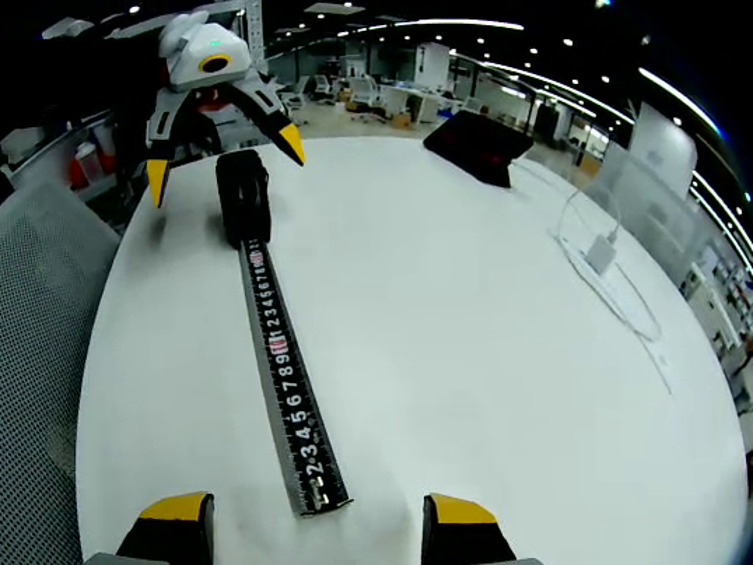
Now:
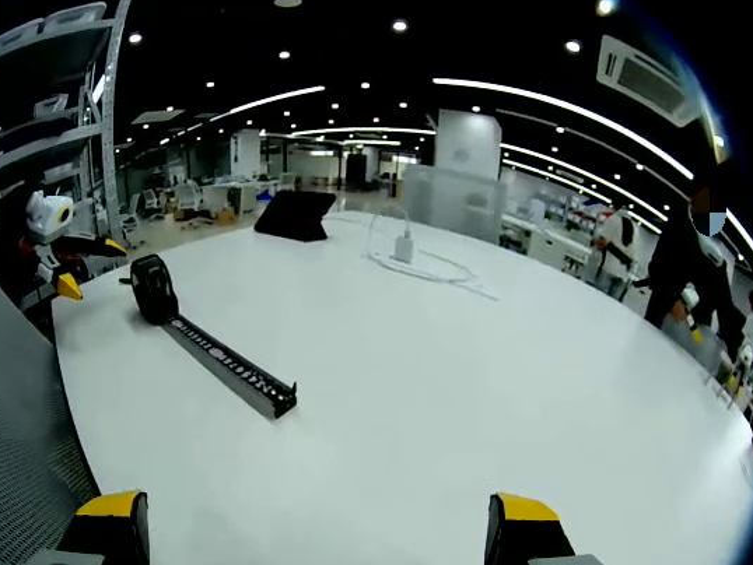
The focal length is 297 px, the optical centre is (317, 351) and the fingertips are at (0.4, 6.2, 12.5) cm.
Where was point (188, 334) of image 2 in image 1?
[257, 277]
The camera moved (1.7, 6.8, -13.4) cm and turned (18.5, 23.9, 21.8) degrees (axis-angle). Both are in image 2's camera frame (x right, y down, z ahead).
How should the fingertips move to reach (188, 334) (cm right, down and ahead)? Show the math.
In image 1: (257, 277)
Lens distortion: small
Corrected for the turn = (257, 277) rotated by (-18.5, -23.9, -21.8) degrees = (101, 428)
Parallax in y = 428 − 334 = 94 px
Pixels from centre = 428 − 351 = 77 px
Depth = (focal length × move down − pixels from centre × move ahead) / parallax = (297 × 6.8 − 77 × (-13.4)) / 94 = (2019.6 − (-1031.8)) / 94 = 3051.4 / 94 = 32.5 cm
Right of the camera ≈ -15.1 cm
Down from the camera ≈ -2.0 cm
Offset = (right, down, depth) − fingertips = (-15.1, -2.0, 32.5) − (0.4, 6.2, 12.5) = (-15.5, -8.2, 20.0) cm
Between the fingers? no
